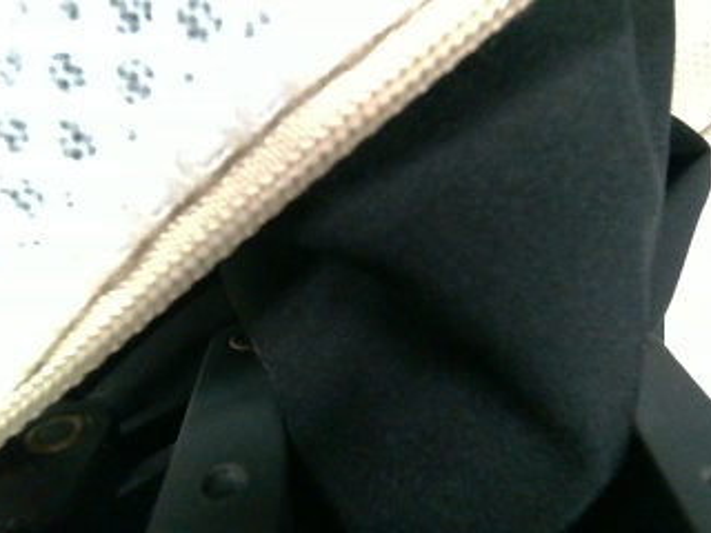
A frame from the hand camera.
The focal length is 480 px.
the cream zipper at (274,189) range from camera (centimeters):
5.7
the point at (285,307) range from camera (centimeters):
6.6
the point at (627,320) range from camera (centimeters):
5.8
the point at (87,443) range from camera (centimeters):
6.5
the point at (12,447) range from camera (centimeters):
6.5
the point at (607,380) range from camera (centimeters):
5.7
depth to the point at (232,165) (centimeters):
6.6
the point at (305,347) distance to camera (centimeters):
6.4
